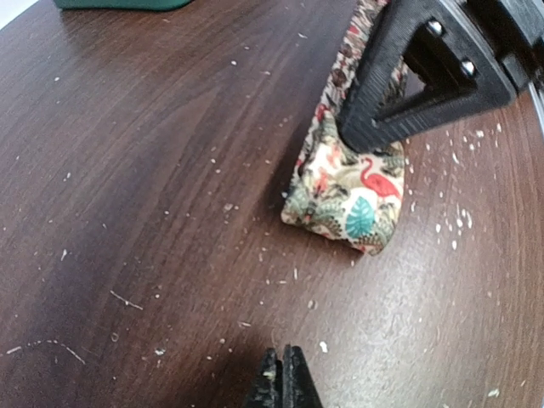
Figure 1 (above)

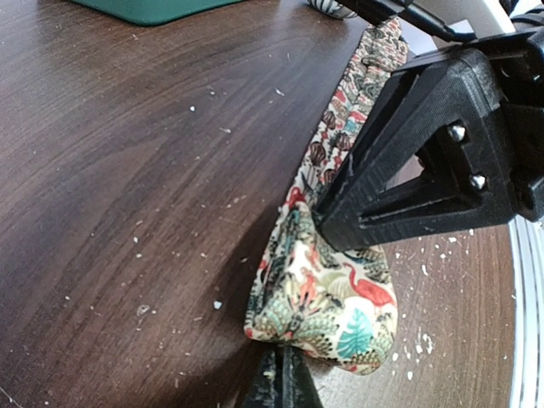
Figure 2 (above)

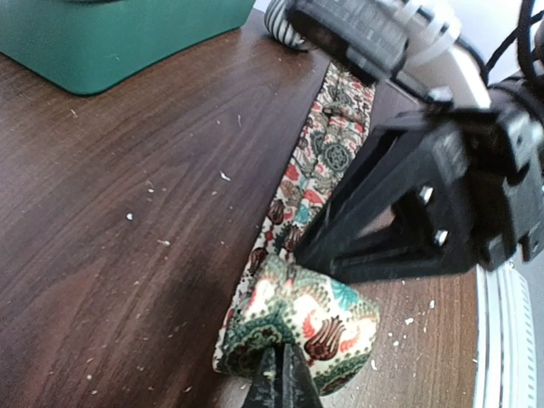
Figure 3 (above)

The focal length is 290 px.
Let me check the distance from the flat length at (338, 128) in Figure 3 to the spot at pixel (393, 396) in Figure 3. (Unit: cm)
approx. 22.2 centimetres
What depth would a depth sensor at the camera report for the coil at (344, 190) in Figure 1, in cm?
approx. 10.8 centimetres
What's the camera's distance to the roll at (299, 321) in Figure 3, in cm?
approx. 8.8 centimetres
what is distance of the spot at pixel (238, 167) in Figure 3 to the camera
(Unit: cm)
approx. 19.2 centimetres
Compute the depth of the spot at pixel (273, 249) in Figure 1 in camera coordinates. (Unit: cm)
approx. 12.7 centimetres
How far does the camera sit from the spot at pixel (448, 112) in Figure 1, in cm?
approx. 10.2 centimetres
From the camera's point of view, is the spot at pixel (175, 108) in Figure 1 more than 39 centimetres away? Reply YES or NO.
NO
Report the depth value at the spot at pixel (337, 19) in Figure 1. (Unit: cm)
approx. 22.2 centimetres
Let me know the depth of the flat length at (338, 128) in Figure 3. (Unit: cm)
approx. 25.5 centimetres
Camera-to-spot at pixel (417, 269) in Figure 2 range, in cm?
approx. 14.8 centimetres
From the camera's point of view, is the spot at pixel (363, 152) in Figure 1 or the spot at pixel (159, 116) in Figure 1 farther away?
the spot at pixel (159, 116) in Figure 1
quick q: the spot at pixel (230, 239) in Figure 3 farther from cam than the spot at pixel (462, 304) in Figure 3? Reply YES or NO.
NO
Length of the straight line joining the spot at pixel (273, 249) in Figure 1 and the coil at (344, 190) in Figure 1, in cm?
approx. 4.1 centimetres
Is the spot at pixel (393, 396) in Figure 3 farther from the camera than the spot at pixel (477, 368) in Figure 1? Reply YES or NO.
YES
